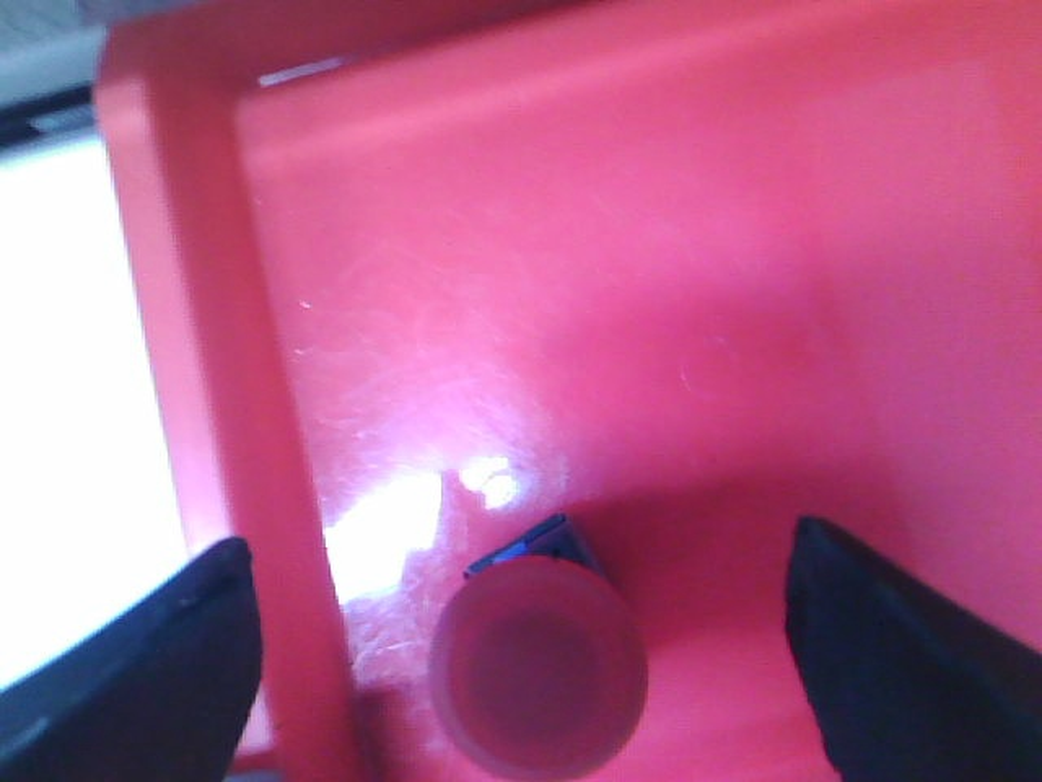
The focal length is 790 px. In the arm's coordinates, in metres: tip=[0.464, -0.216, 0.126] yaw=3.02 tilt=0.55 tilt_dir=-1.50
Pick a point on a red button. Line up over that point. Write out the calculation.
Red button: at (539, 670)
Where the gripper would land: (545, 579)
Offset right in the picture ~ -0.001 m
Offset up in the picture ~ -0.015 m
Picture right, in the arm's axes = (cos(yaw), sin(yaw)) = (cos(3.02), sin(3.02)) = (-0.993, 0.121)
Picture up, in the arm's axes = (-sin(yaw), cos(yaw)) = (-0.121, -0.993)
Move = offset right * picture right + offset up * picture up = -0.001 * (-0.993, 0.121) + (-0.015) * (-0.121, -0.993) = (0.003, 0.015) m
Goal = tip + move = (0.464, -0.216) + (0.003, 0.015) = (0.467, -0.201) m
Distance to move = sqrt(0.003**2 + 0.015**2) = 0.015 m
Lined up already (within 0.02 m)? 0.015 < 0.02, so yes
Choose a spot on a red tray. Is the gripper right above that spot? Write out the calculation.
Red tray: at (652, 295)
Where the gripper would land: (545, 579)
Offset right in the picture ~ 0.025 m
Offset up in the picture ~ 0.069 m
Picture right, in the arm's axes = (cos(yaw), sin(yaw)) = (cos(3.02), sin(3.02)) = (-0.993, 0.121)
Picture up, in the arm's axes = (-sin(yaw), cos(yaw)) = (-0.121, -0.993)
Move = offset right * picture right + offset up * picture up = 0.025 * (-0.993, 0.121) + 0.069 * (-0.121, -0.993) = (-0.033, -0.065) m
Goal = tip + move = (0.464, -0.216) + (-0.033, -0.065) = (0.431, -0.281) m
Distance to move = sqrt((-0.033)**2 + (-0.065)**2) = 0.073 m
Lined up (within 0.02 m)? 0.073 >= 0.02, so no
